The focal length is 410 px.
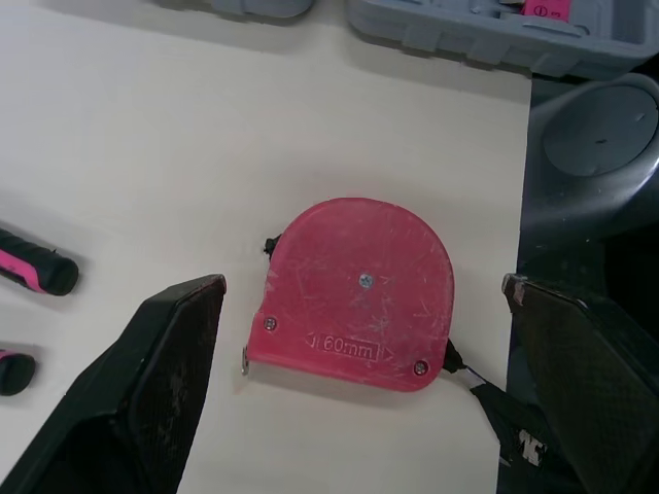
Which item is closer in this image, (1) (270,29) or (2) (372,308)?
(2) (372,308)

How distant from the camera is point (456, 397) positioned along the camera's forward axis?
0.134 m

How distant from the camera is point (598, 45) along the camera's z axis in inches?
5.55

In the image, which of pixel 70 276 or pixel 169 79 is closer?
pixel 70 276

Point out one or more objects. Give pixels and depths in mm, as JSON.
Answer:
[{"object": "red tape measure", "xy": [355, 292], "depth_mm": 124}]

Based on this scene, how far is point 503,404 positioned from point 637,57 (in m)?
0.131

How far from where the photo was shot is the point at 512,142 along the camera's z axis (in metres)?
0.156

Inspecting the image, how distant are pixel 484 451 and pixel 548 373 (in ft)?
0.221

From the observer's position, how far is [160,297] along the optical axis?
7.8 cm

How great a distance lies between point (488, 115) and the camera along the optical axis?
15.7 centimetres

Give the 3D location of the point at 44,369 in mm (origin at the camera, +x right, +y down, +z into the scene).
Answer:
(-91, 38, 126)

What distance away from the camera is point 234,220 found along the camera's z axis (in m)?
0.142

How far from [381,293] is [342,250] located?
1.8 centimetres

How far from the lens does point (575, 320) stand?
0.239 feet

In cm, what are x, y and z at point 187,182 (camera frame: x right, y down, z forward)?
(-5.2, -2.4, 14.4)

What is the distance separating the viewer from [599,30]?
0.536 feet

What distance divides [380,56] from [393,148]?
3.9 centimetres
